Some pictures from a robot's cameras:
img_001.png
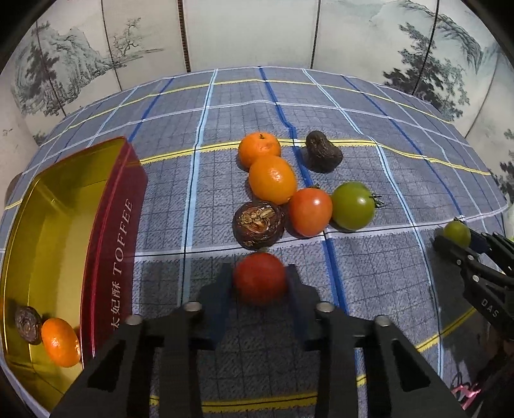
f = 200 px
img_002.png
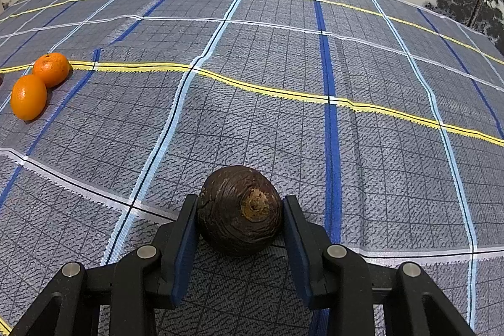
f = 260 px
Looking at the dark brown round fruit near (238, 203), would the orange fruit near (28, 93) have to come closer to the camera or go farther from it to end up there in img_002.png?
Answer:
closer
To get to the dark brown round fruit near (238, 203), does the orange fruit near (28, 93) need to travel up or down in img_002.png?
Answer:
down
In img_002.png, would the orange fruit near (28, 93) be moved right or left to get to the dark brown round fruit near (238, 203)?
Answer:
right
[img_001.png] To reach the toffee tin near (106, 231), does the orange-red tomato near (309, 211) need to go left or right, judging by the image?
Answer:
left
